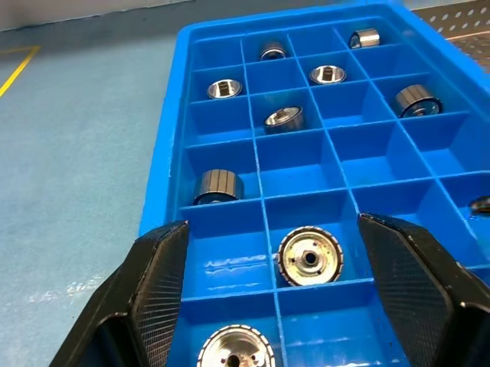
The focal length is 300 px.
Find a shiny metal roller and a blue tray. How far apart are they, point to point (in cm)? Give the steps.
Shiny metal roller: pixel (218, 185), depth ~ 19.4 cm
Blue tray: pixel (417, 170), depth ~ 19.1 cm
Offset across the image ~ 12.8 cm
Depth offset = 19.4 - 19.1 = 0.3 cm
Distance = sqrt(offset across the image**2 + depth offset**2) = sqrt(12.8**2 + 0.3**2) = 12.8 cm
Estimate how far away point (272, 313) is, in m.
0.161
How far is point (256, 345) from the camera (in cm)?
13.8
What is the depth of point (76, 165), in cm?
28.6
